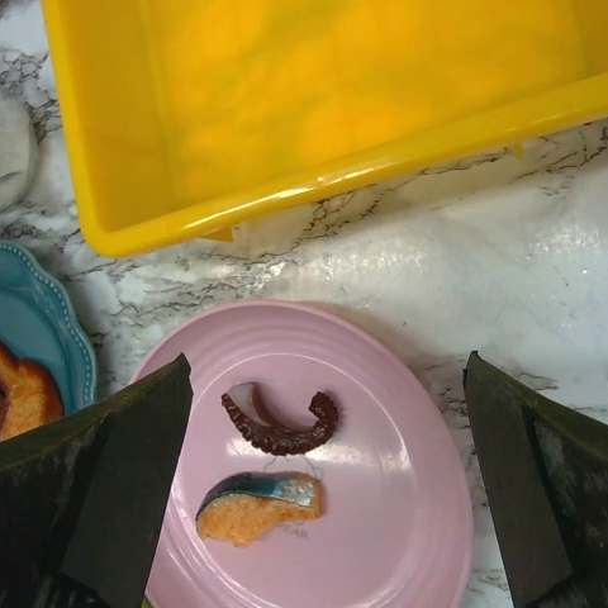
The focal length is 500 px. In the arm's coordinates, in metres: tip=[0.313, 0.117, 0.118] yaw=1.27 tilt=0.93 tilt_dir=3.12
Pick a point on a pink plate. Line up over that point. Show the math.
Pink plate: at (389, 544)
Where the gripper would land: (394, 351)
Offset right in the picture ≈ -0.011 m
Offset up in the picture ≈ -0.100 m
Picture right, in the arm's axes = (cos(yaw), sin(yaw)) = (cos(1.27), sin(1.27)) = (0.296, 0.955)
Picture up, in the arm's axes = (-sin(yaw), cos(yaw)) = (-0.955, 0.296)
Move = offset right · picture right + offset up · picture up = -0.011 · (0.296, 0.955) + (-0.100) · (-0.955, 0.296) = (0.092, -0.040) m
New position = tip + move = (0.313, 0.117) + (0.092, -0.040) = (0.405, 0.077) m
Length of the move = √(0.092² + (-0.040)²) = 0.100 m
Lined up before the move (within 0.02 m)? 0.100 ≥ 0.02, so no
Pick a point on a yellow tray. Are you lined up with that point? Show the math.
Yellow tray: at (214, 113)
Where the gripper would land: (394, 351)
Offset right in the picture ≈ -0.107 m
Offset up in the picture ≈ 0.129 m
Picture right, in the arm's axes = (cos(yaw), sin(yaw)) = (cos(1.27), sin(1.27)) = (0.296, 0.955)
Picture up, in the arm's axes = (-sin(yaw), cos(yaw)) = (-0.955, 0.296)
Move = offset right · picture right + offset up · picture up = -0.107 · (0.296, 0.955) + 0.129 · (-0.955, 0.296) = (-0.155, -0.064) m
New position = tip + move = (0.313, 0.117) + (-0.155, -0.064) = (0.158, 0.053) m
Length of the move = √((-0.155)² + (-0.064)²) = 0.168 m
Lined up (within 0.02 m)? 0.168 ≥ 0.02, so no
